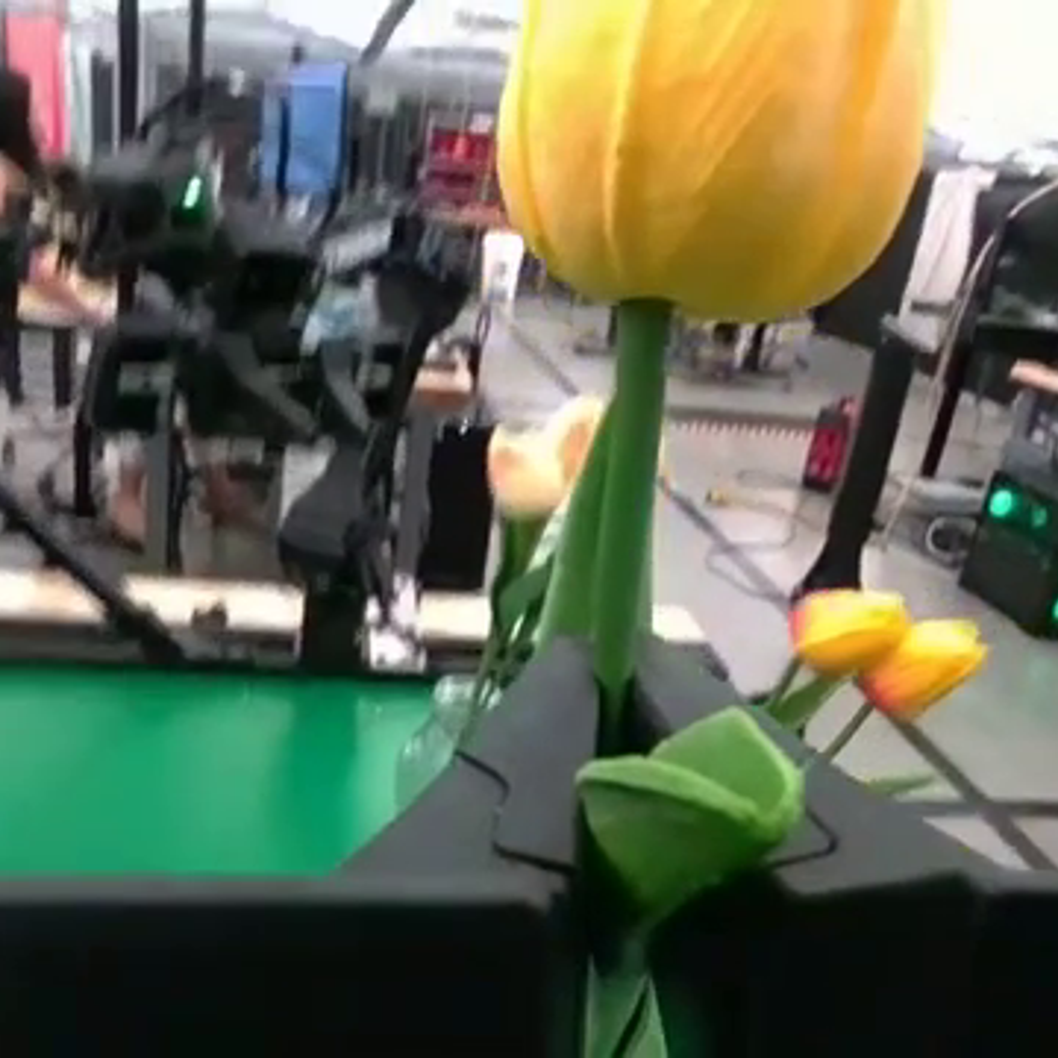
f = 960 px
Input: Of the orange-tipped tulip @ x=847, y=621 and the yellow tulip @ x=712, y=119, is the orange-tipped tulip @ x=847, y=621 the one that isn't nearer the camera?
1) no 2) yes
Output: 2)
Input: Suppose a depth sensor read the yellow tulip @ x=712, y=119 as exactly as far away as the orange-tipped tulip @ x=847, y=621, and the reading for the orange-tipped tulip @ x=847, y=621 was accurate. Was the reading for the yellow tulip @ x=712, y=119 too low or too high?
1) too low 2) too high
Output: 2)
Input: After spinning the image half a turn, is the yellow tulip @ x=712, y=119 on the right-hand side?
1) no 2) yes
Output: 1)
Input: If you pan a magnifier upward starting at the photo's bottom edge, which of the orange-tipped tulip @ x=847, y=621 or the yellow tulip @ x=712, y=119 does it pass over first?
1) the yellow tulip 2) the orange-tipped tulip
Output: 2)
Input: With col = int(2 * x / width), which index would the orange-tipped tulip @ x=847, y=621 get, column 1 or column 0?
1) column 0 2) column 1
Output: 2)
